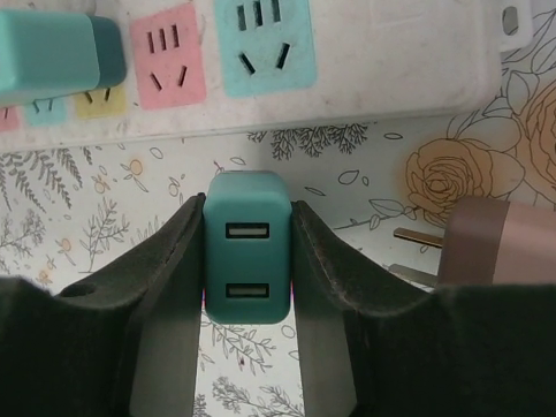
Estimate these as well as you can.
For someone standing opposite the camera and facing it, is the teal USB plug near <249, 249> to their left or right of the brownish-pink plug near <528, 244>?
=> Right
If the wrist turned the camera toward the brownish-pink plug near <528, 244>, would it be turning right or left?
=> Right
